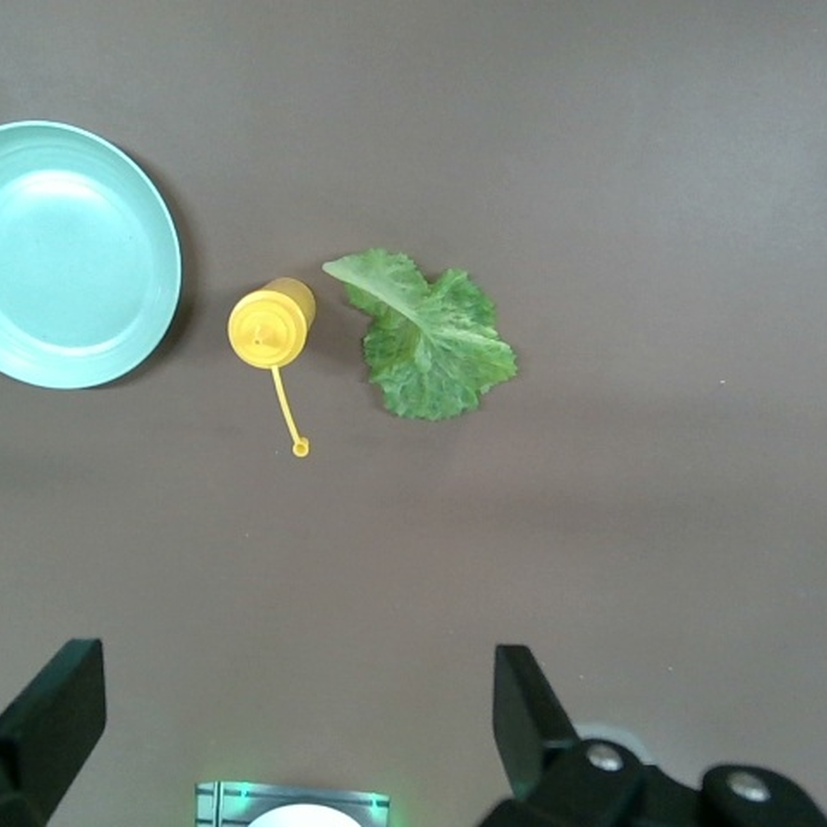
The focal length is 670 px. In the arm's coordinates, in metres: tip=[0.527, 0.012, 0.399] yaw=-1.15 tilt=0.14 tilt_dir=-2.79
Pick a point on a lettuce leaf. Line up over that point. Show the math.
Lettuce leaf: pixel (435, 352)
Going straight down, the gripper lands at: (334, 367)
Error right in the image ≈ 0.080 m
Error up in the image ≈ 0.016 m
Image right, in the arm's axes = (cos(yaw), sin(yaw)) = (cos(-1.15), sin(-1.15)) = (0.408, -0.913)
Image up, in the arm's axes = (-sin(yaw), cos(yaw)) = (0.913, 0.408)
Move = error right × image right + error up × image up = 0.080 × (0.408, -0.913) + 0.016 × (0.913, 0.408) = (0.047, -0.067) m
New position = tip + move = (0.527, 0.012) + (0.047, -0.067) = (0.574, -0.055) m
Length of the move = √(0.047² + (-0.067)²) = 0.082 m
Lined up before the move (within 0.02 m)? 0.082 ≥ 0.02, so no
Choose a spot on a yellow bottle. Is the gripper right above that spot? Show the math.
Yellow bottle: pixel (273, 317)
Going straight down, the gripper lands at: (334, 367)
Error right in the image ≈ -0.033 m
Error up in the image ≈ 0.058 m
Image right, in the arm's axes = (cos(yaw), sin(yaw)) = (cos(-1.15), sin(-1.15)) = (0.408, -0.913)
Image up, in the arm's axes = (-sin(yaw), cos(yaw)) = (0.913, 0.408)
Move = error right × image right + error up × image up = -0.033 × (0.408, -0.913) + 0.058 × (0.913, 0.408) = (0.039, 0.054) m
New position = tip + move = (0.527, 0.012) + (0.039, 0.054) = (0.566, 0.066) m
Length of the move = √(0.039² + 0.054²) = 0.067 m
Lined up (within 0.02 m)? 0.067 ≥ 0.02, so no
